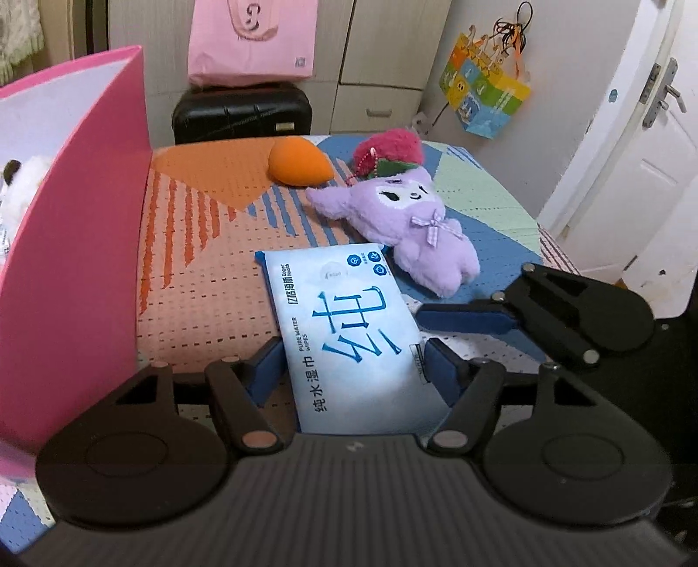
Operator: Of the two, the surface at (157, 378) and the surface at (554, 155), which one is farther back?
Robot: the surface at (554, 155)
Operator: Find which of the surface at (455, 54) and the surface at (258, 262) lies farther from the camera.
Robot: the surface at (455, 54)
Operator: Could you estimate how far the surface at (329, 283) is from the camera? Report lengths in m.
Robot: 0.178 m
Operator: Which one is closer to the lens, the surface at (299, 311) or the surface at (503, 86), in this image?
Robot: the surface at (299, 311)
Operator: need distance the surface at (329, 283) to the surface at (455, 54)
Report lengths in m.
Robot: 0.923 m
